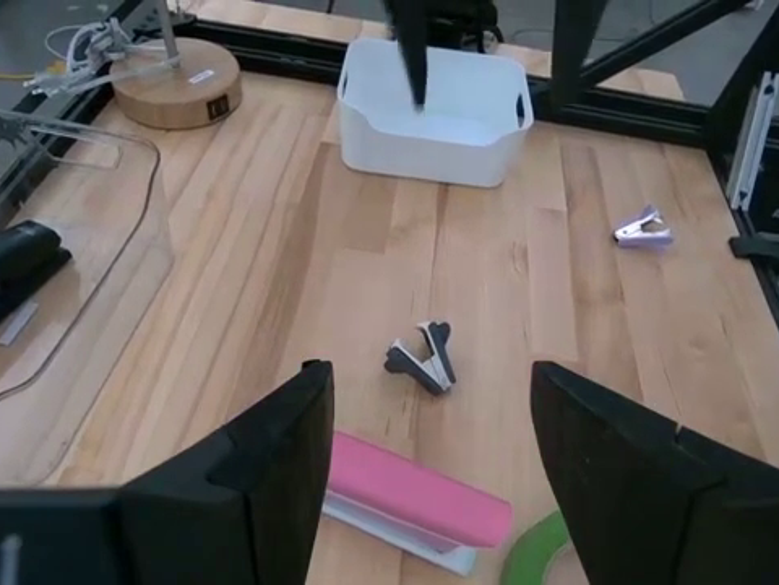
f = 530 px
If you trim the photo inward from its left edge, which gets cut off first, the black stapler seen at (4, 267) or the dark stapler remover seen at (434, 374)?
The black stapler
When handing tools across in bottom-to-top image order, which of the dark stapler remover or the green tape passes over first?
The green tape
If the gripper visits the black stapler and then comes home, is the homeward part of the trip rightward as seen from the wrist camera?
Yes
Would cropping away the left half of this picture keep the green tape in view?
Yes
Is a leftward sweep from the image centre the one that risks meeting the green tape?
No
